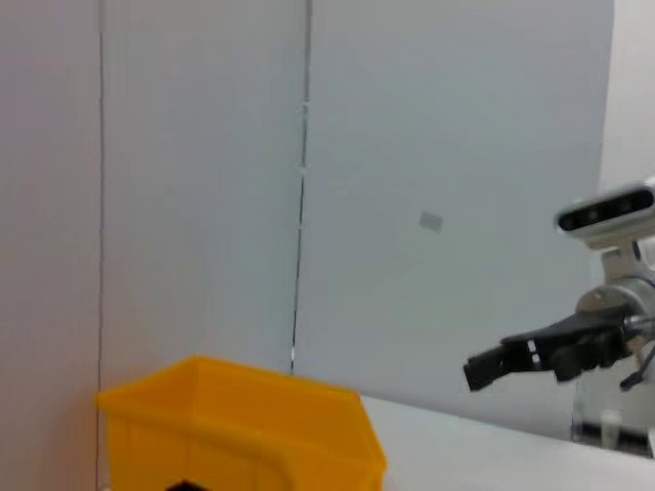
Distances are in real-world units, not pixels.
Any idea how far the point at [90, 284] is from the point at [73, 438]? 13.5 centimeters.
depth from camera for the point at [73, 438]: 54.8 centimeters.
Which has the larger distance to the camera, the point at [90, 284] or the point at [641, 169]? The point at [641, 169].
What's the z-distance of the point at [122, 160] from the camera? 57.0 centimeters.
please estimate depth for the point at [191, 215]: 67.3 centimeters.
